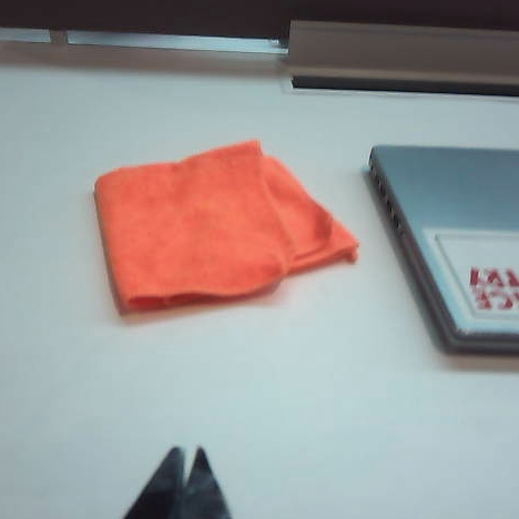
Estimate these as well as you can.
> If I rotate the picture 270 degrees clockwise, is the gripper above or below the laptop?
below
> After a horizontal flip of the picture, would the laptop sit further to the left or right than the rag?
left
